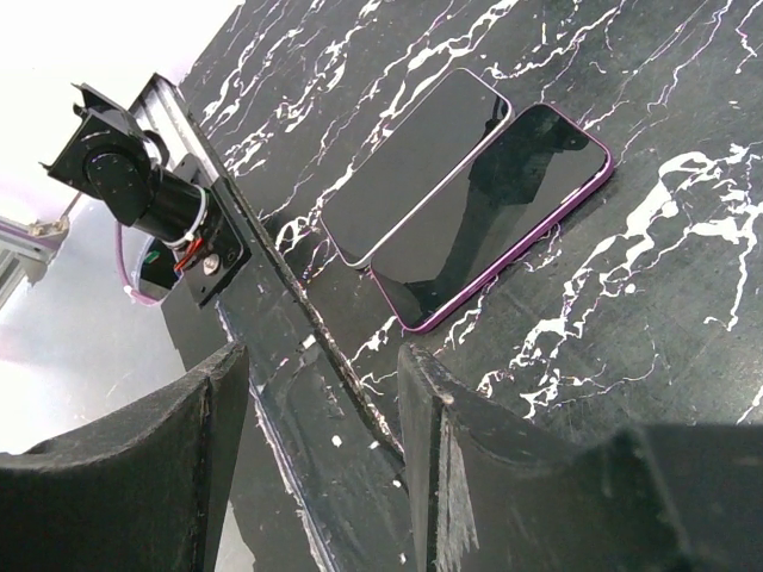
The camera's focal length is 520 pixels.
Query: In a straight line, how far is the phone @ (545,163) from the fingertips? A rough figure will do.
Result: Looks like 202 millimeters.
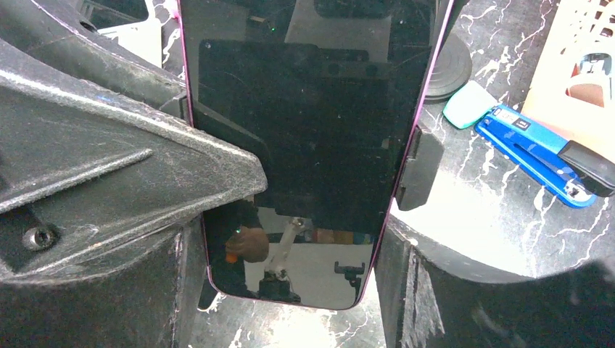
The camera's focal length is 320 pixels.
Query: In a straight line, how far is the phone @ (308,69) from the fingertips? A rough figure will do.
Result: Looks like 78 millimeters.
